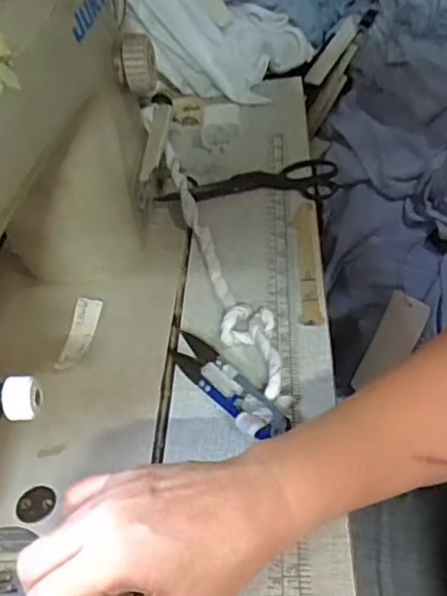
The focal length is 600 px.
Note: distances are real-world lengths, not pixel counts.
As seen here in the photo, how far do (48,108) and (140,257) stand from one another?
0.172 meters

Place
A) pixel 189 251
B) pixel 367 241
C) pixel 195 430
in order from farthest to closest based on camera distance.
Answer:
1. pixel 367 241
2. pixel 189 251
3. pixel 195 430

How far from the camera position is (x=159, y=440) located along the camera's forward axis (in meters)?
0.389

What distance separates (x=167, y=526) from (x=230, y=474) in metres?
0.041

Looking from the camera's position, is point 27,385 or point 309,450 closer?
point 27,385

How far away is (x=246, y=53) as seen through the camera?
2.501ft

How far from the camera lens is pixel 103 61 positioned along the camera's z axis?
18.69 inches

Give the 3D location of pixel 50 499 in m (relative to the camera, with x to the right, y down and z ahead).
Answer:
(-0.107, 0.125, 0.365)

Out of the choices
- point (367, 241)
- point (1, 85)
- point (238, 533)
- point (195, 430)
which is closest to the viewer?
point (238, 533)

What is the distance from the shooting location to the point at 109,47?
1.616ft

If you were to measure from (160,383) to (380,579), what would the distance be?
0.795ft

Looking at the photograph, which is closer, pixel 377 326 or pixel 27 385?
pixel 27 385

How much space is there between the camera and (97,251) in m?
0.497

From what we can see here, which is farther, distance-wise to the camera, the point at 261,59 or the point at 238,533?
the point at 261,59

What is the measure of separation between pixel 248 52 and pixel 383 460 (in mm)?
604

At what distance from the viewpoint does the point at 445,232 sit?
604mm

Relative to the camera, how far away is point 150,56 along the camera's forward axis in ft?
1.664

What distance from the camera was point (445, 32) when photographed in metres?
0.639

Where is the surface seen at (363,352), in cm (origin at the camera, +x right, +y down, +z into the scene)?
(15.5, 6.2, 65.6)

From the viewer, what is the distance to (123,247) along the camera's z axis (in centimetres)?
50.9

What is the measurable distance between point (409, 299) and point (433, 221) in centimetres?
8.2

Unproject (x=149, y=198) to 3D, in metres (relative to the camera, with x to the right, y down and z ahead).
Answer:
(-0.070, -0.093, 0.588)

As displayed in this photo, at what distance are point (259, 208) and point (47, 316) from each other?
21.7 cm
